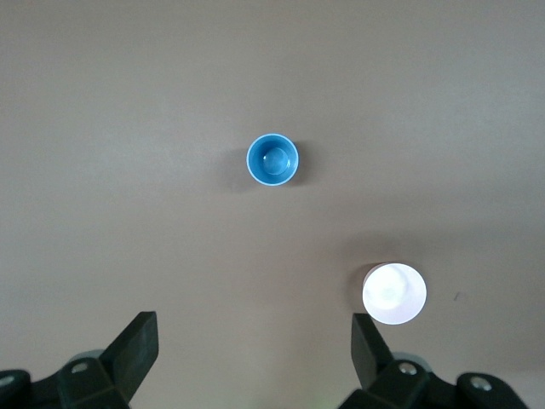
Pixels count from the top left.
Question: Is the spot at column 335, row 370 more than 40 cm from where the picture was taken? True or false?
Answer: True

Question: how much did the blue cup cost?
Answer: can't tell from a photo

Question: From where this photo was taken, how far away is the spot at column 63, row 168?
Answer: Approximately 64.4 cm

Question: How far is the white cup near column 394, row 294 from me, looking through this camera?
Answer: Approximately 65.4 cm

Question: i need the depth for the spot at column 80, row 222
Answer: Approximately 65.6 cm

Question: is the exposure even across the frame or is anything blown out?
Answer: Mostly even, but the inside of the white round object is close to blown out.

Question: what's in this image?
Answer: A small blue cup and a bright white round cup-like object sit on a plain grey-beige surface, with two black gripper fingers at the bottom edge.

